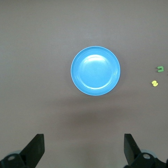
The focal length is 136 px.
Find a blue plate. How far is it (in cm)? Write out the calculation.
Location: (95, 71)
Edges: (70, 71), (120, 71)
Size in the image = 120 − 70 = 50 px
Physical size ≈ 19.7 cm
Depth = focal length × physical size / size in the image = 136 × 19.7 / 50 = 53.6 cm
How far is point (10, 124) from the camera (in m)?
0.596
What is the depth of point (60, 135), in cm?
60.5
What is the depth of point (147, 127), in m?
0.604
